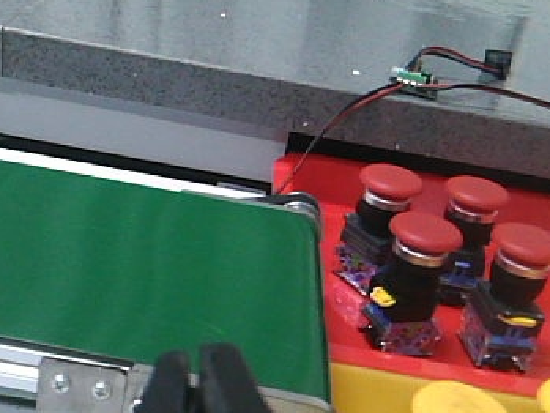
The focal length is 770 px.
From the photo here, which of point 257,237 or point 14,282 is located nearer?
point 14,282

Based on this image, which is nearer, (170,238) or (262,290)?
(262,290)

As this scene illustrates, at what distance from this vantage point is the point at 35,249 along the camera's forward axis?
1.129 feet

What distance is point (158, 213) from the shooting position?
0.40 meters

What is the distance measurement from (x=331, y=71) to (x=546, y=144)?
0.522 ft

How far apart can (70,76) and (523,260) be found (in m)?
0.33

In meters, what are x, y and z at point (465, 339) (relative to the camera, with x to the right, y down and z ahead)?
(0.109, 0.076, 0.464)

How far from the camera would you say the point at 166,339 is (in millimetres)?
306

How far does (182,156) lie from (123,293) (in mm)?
283

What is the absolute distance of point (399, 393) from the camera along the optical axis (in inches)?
15.10

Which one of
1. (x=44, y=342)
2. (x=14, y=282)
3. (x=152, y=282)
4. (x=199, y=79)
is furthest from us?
(x=199, y=79)

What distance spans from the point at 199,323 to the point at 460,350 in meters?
0.20

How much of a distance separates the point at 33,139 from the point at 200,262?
0.29m

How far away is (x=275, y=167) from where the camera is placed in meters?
0.58

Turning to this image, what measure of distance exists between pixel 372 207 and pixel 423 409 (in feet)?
0.65

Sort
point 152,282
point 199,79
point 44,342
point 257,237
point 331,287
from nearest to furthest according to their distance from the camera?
1. point 44,342
2. point 152,282
3. point 257,237
4. point 331,287
5. point 199,79

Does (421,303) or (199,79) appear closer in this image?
(421,303)

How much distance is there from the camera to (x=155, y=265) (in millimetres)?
353

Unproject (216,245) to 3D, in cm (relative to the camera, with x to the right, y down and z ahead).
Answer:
(-2.9, 1.9, 38.0)

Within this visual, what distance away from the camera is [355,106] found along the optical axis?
55.8 centimetres

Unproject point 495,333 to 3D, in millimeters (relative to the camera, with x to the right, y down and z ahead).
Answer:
(119, 69, 440)

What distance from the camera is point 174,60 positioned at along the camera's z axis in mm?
552

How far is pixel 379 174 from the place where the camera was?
478 millimetres
